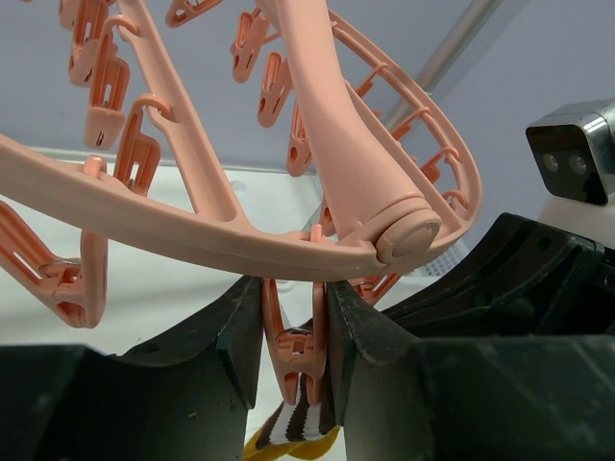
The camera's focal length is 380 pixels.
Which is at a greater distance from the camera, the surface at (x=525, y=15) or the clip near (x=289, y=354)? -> the surface at (x=525, y=15)
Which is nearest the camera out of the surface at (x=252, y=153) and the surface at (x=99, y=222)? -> the surface at (x=99, y=222)
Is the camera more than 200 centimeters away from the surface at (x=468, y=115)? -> no
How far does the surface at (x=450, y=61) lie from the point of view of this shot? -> 32.3 centimeters
